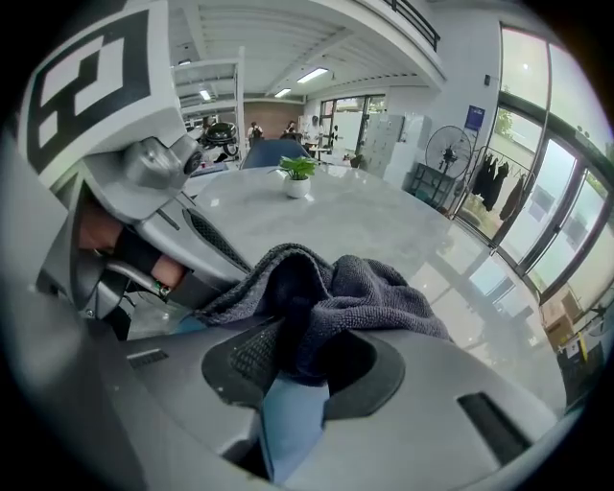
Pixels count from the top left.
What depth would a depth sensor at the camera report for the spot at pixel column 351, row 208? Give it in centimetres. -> Maybe 31.5 cm.
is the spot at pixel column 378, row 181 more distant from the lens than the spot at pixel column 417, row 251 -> Yes
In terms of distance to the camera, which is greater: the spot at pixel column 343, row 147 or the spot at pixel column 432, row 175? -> My answer is the spot at pixel column 343, row 147.
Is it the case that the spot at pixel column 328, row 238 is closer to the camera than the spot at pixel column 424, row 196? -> Yes
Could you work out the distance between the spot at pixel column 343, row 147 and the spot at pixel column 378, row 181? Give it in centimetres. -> roughly 480.2 cm
